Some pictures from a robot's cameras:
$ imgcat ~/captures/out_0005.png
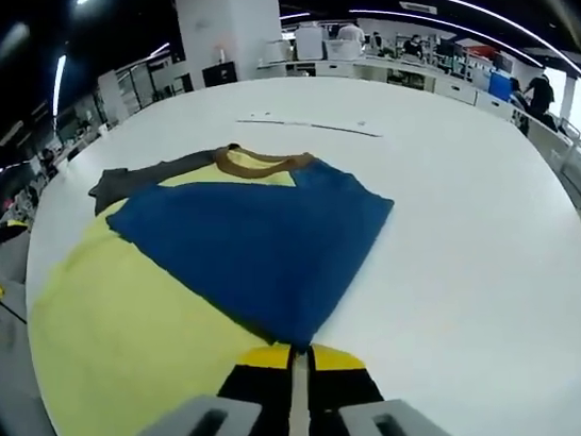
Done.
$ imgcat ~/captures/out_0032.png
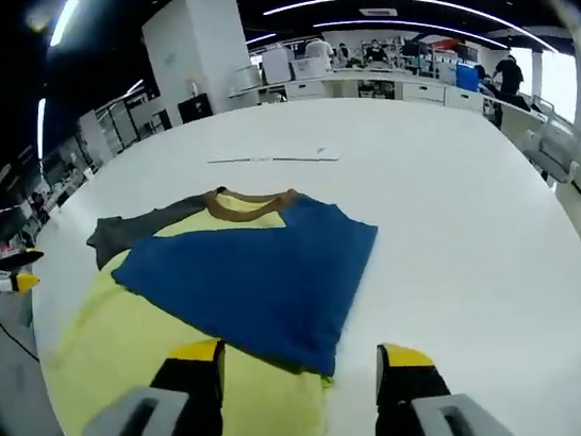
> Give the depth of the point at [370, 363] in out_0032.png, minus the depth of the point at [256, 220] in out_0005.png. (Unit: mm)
-68 millimetres.
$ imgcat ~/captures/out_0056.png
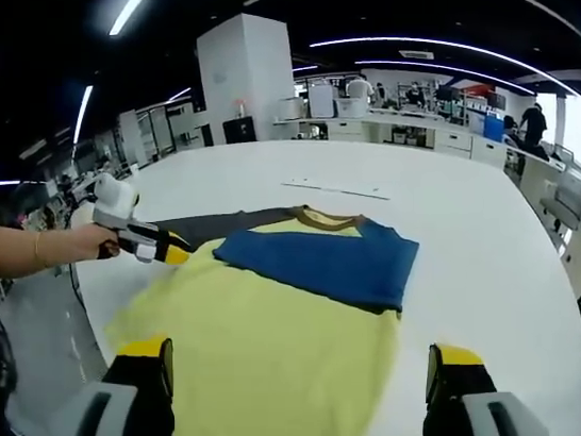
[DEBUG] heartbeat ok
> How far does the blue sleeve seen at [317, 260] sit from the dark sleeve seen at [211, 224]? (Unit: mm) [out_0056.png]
About 261 millimetres.
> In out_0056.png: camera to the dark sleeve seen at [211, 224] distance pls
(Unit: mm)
About 465 millimetres.
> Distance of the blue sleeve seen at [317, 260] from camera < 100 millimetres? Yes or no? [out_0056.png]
No.
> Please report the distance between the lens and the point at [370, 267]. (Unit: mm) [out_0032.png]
About 185 millimetres.
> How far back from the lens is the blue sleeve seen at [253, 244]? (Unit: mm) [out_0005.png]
About 171 millimetres.
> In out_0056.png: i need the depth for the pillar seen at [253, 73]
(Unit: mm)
About 2467 millimetres.
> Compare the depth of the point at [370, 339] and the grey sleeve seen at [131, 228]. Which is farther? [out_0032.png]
The grey sleeve seen at [131, 228].
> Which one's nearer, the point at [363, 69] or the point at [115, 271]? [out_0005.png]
The point at [115, 271].
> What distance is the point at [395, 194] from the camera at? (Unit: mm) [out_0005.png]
About 207 millimetres.
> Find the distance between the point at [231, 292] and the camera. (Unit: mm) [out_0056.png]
About 284 millimetres.
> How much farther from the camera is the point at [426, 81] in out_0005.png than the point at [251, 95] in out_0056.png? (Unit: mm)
706 millimetres.
